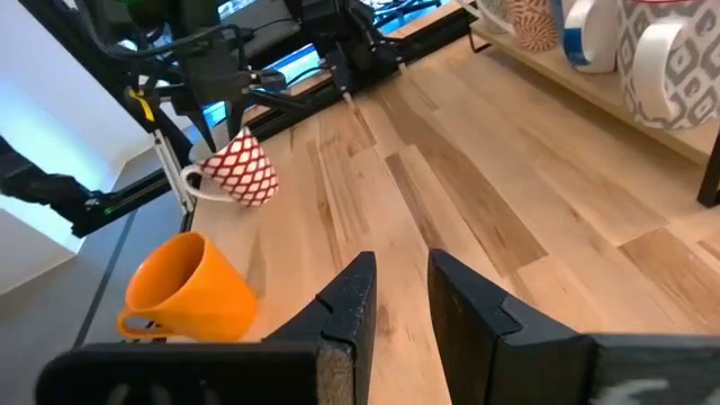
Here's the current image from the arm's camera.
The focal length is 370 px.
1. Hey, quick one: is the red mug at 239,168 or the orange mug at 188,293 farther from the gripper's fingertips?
The red mug
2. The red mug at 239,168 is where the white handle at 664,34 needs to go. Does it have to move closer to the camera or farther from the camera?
Farther
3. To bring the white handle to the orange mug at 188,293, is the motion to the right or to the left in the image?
Left
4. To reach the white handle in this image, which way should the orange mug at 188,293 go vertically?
Up
